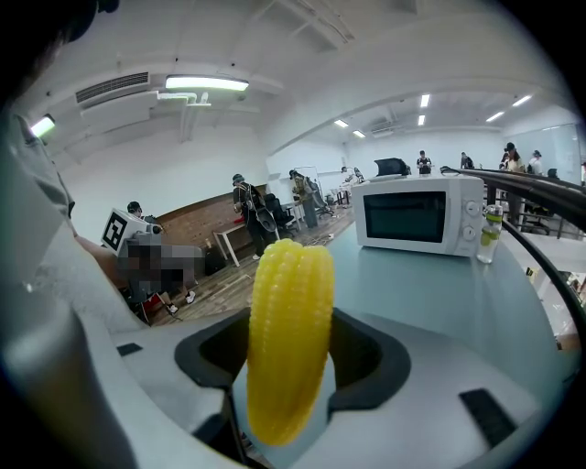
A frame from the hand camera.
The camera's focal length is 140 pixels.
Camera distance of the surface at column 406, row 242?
Its depth is about 1.3 feet.
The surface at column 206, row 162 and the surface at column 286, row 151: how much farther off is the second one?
4.2 feet farther.
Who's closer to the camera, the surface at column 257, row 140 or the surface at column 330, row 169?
The surface at column 257, row 140 is nearer.
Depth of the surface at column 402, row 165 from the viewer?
Estimated at 3.1 feet.
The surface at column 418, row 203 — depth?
Roughly 1.1 feet from the viewpoint.
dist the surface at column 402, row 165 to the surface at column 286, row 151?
Just about 11.6 feet.
